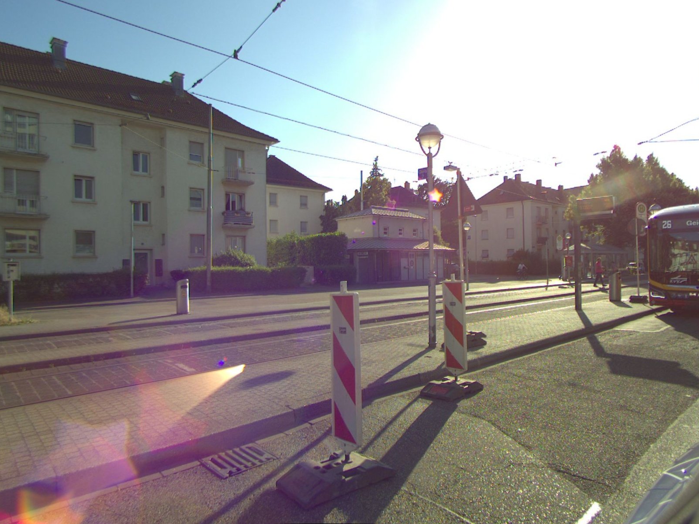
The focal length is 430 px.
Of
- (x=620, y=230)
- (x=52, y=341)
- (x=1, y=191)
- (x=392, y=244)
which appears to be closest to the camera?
(x=52, y=341)

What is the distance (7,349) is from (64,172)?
17507mm

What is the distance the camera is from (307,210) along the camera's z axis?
50618mm

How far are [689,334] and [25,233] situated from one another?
86.9 ft

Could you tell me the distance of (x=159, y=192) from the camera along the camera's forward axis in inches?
1036

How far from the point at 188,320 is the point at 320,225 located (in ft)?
131

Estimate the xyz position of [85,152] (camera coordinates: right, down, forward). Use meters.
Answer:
(-14.42, -5.78, 22.99)

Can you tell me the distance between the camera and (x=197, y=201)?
27737 millimetres

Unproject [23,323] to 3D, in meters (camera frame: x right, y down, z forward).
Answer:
(-8.53, 1.55, 10.99)

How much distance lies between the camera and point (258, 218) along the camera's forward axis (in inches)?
1203

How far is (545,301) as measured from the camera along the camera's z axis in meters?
16.8

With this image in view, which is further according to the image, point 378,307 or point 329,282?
point 329,282

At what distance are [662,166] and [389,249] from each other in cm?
4594

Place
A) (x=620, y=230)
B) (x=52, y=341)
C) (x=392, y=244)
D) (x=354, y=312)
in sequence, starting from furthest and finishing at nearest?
(x=620, y=230)
(x=392, y=244)
(x=354, y=312)
(x=52, y=341)

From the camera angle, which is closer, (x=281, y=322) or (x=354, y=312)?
(x=281, y=322)

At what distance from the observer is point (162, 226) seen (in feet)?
86.2

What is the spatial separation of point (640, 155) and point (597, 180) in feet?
15.8

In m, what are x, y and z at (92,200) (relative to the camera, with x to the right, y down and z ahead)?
(-14.24, -3.30, 23.34)

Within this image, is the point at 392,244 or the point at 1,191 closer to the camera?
the point at 1,191

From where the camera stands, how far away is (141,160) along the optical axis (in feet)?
84.6

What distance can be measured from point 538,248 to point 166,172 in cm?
5255

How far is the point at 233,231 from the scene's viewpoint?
29205 millimetres

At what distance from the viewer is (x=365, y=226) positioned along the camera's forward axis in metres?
36.2
